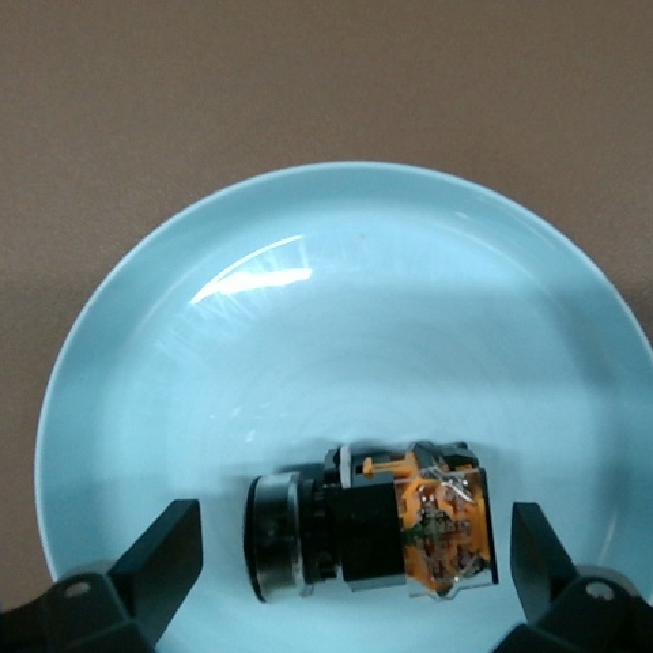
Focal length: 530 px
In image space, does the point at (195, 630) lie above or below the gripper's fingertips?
below
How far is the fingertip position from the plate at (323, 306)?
approx. 7.1 centimetres
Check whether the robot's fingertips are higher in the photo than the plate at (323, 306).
no
